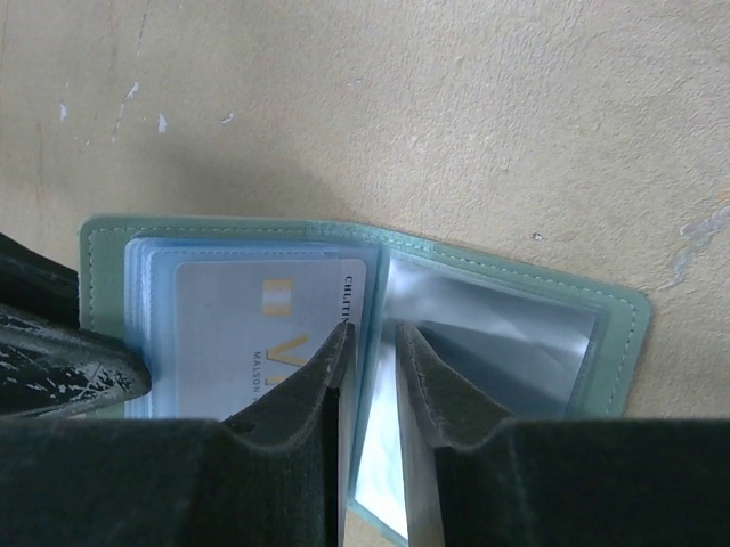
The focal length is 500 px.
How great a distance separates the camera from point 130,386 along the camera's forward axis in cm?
12.8

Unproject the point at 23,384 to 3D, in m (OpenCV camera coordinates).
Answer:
(-0.085, 0.028, 0.124)

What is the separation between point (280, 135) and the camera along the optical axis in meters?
0.168

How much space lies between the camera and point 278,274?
0.459 feet

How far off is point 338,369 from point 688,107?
0.314 ft

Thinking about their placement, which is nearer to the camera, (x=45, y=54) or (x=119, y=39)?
(x=119, y=39)

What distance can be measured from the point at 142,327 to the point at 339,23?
0.342 ft

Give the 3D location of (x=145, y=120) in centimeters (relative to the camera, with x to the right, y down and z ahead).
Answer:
(-8.9, -6.2, 20.3)

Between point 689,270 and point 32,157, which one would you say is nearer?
point 689,270

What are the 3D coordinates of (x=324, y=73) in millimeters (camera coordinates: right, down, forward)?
(-13, -62, 155)

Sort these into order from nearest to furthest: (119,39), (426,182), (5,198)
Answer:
(426,182) → (119,39) → (5,198)

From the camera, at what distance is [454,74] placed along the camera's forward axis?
134 mm

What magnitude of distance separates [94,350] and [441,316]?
3.64 inches

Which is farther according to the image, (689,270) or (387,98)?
(387,98)

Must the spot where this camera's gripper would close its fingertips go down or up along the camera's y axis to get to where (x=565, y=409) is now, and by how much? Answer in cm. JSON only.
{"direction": "down", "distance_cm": 1.9}

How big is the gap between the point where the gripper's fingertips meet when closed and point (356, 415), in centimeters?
3.5

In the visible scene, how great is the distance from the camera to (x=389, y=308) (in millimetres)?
155

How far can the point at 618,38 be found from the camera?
0.112 metres

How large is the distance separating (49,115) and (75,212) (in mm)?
47

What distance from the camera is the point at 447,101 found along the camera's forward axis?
13.6 centimetres

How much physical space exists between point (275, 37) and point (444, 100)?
65 mm

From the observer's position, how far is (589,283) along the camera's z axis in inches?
4.87

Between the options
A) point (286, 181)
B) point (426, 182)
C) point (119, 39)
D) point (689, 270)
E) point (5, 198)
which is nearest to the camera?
point (689, 270)

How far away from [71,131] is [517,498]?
261 millimetres

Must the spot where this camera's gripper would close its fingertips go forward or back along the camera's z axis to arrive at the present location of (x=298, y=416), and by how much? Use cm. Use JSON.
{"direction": "back", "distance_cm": 7.1}

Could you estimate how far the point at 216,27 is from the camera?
0.575ft

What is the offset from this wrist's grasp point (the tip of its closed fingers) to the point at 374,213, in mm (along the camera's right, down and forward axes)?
(0, -36, 4)
